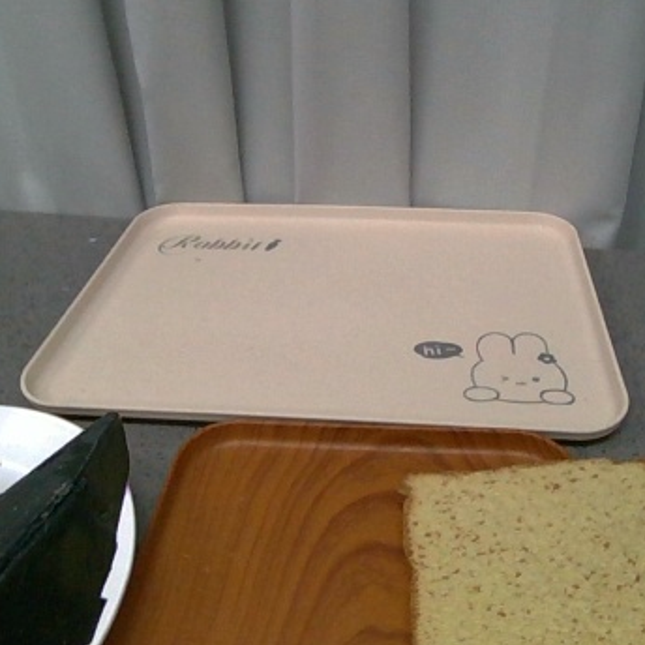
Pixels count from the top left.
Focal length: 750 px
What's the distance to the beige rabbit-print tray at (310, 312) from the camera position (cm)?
55 cm.

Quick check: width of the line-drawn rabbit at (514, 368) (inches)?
2 in.

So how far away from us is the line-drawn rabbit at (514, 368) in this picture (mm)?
493 mm.

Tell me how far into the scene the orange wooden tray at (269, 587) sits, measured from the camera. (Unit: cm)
36 cm.

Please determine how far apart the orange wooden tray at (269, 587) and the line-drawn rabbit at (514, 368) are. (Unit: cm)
22 cm.

